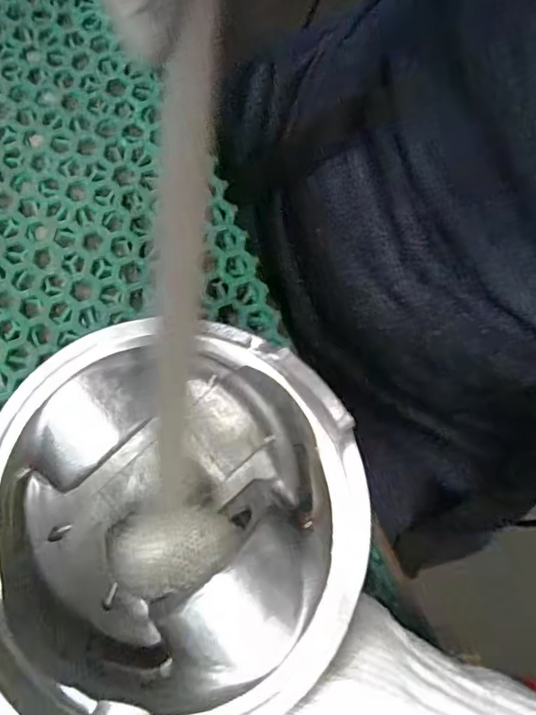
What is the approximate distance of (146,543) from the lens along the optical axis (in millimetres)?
156

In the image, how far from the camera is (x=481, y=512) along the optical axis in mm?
382

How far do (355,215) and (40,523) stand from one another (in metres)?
0.234

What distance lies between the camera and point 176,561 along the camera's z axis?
5.93 inches

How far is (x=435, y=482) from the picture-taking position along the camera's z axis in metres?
0.384

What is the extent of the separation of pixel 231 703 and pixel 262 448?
6.9cm

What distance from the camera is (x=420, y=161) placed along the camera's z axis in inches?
10.38

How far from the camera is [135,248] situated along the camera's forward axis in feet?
0.681

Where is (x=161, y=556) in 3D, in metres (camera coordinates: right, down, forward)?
(-0.031, 0.052, 0.153)

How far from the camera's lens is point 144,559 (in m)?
0.153

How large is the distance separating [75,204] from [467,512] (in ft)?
1.018

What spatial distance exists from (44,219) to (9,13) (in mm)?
106

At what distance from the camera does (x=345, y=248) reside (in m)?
0.326

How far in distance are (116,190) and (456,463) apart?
26.6cm

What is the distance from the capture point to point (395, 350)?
0.337 meters

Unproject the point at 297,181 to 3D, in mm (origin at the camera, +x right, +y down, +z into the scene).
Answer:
(16, -116, 336)

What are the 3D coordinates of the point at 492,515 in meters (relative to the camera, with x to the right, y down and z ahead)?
(0.128, 0.088, 0.382)
